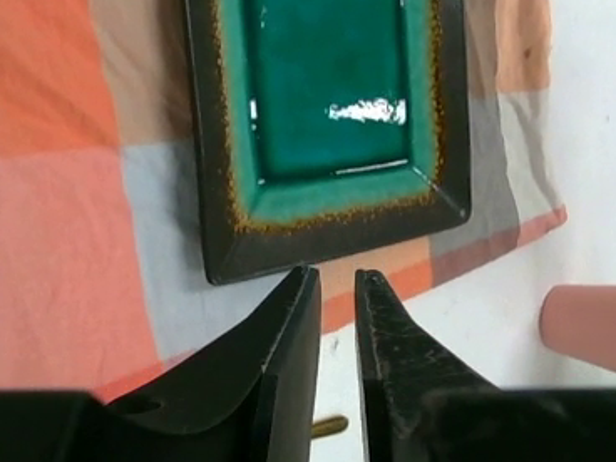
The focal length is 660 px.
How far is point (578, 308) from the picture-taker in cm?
53.3

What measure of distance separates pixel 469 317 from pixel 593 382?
230 millimetres

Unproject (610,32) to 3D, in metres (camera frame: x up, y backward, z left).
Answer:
(0.194, -0.610, -0.295)

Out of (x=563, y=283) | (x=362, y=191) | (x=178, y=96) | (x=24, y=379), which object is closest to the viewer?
(x=24, y=379)

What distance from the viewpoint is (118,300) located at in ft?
0.99

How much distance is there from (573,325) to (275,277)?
0.30 metres

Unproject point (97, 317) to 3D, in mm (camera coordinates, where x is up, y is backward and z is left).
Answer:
(-38, -298, 92)

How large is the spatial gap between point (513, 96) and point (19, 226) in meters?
0.36

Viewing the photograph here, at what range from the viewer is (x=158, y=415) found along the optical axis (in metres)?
0.07

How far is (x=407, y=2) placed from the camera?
402mm

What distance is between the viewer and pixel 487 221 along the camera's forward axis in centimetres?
48.0

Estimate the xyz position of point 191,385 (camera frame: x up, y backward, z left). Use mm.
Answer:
(-19, -83, 14)

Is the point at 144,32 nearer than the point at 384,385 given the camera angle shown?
No

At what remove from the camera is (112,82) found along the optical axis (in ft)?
0.96

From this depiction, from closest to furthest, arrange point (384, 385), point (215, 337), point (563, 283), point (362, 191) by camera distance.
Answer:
point (384, 385) → point (215, 337) → point (362, 191) → point (563, 283)

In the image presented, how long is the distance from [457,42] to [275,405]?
0.38 m

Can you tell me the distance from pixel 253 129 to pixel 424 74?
138 mm

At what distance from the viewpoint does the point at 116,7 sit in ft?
0.95

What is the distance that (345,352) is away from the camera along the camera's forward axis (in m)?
0.41

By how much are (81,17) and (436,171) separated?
0.24 metres

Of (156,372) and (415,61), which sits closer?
(156,372)

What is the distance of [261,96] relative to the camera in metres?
0.34

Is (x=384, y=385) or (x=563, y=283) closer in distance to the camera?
(x=384, y=385)
